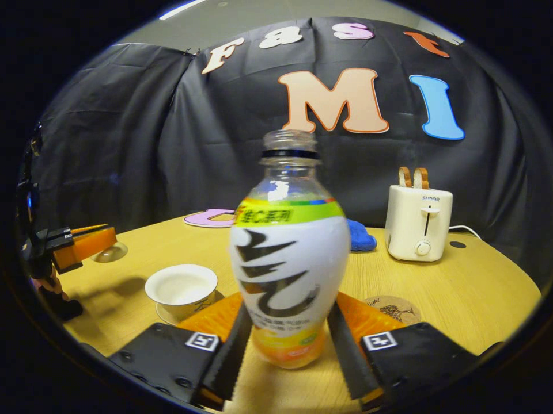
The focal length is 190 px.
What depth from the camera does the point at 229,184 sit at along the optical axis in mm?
868

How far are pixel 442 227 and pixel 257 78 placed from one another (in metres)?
0.92

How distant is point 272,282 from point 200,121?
1.06m

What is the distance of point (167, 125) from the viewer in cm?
85.1

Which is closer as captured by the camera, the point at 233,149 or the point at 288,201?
the point at 288,201

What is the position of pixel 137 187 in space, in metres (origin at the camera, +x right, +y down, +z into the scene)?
(-0.772, -0.129, 0.806)

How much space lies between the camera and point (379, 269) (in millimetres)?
309

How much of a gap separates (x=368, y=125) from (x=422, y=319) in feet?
2.09

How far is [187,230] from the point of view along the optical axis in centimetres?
61.4

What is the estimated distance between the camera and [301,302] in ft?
0.24

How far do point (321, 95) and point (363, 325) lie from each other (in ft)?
2.37

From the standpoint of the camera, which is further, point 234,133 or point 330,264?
point 234,133

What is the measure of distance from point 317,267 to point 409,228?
351mm

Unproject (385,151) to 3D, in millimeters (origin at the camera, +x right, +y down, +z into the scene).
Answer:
(367, -220, 525)

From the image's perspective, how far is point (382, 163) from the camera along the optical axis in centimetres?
54.4

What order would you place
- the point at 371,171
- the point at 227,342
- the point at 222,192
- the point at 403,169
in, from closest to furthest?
1. the point at 227,342
2. the point at 403,169
3. the point at 371,171
4. the point at 222,192

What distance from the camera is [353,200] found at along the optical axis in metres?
0.62

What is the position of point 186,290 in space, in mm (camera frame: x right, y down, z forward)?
(-120, 122, 198)

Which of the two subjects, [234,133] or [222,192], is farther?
[222,192]

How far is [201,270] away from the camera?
0.22m

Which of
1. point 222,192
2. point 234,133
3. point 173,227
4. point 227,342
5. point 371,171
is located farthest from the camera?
point 222,192

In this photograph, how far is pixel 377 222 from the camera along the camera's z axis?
0.60 meters

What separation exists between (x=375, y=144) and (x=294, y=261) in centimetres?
63.2
